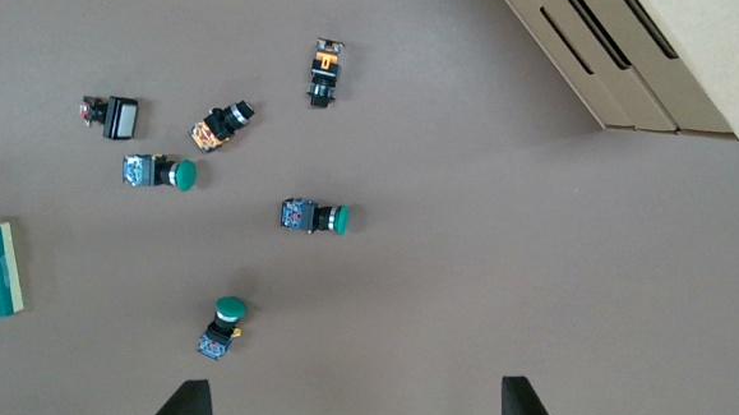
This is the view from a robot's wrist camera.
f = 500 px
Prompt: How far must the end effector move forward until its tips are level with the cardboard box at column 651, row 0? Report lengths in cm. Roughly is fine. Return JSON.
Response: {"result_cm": 20}

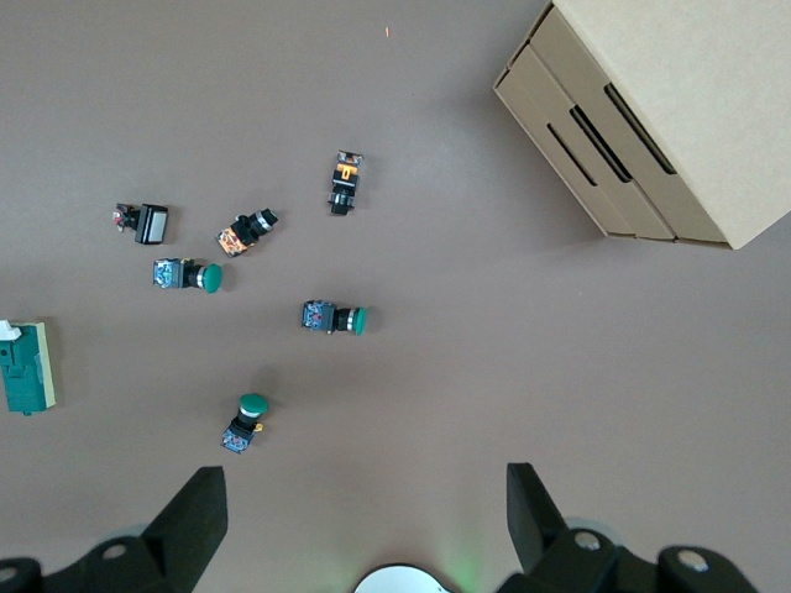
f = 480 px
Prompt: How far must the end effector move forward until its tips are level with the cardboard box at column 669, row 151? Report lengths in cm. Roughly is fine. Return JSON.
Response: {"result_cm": 22}

